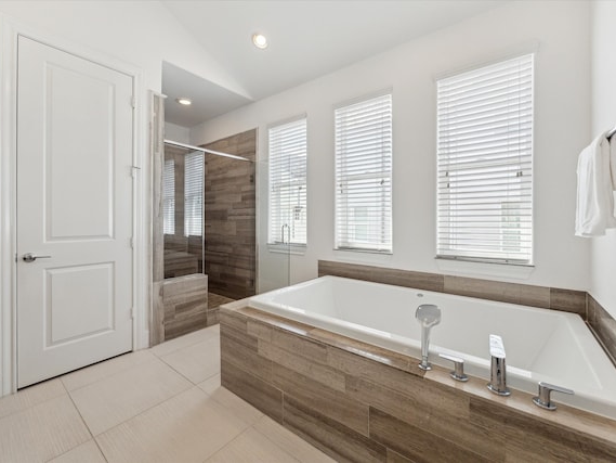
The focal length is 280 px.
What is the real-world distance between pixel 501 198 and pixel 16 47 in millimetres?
3489

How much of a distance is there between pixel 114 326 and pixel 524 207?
130 inches

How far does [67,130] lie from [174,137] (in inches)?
96.8

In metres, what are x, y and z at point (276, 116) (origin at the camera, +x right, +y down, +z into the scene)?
(-0.38, -1.38, 3.32)

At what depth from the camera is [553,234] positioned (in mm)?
1888

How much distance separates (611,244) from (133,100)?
11.2ft

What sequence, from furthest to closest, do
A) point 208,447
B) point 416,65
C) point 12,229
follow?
1. point 416,65
2. point 12,229
3. point 208,447

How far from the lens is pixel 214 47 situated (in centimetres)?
287

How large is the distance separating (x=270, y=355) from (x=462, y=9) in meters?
2.77

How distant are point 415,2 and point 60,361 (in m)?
3.79

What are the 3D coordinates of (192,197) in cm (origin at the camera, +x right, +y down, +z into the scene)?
(-132, -38, 311)

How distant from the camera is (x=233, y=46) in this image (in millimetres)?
2820

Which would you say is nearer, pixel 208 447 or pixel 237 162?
pixel 208 447

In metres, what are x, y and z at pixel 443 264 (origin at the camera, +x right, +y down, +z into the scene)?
(1.08, 0.26, 2.28)

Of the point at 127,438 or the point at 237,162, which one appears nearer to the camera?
the point at 127,438

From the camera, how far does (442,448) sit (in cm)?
108

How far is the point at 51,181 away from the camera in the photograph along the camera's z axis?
6.40ft

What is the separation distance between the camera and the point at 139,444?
1402mm

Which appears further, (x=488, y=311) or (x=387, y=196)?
(x=387, y=196)

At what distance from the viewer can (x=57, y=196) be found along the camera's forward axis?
198 centimetres

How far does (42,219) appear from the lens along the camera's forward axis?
192 cm

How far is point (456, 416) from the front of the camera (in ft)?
3.44

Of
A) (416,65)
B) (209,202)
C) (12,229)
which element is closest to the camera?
(12,229)
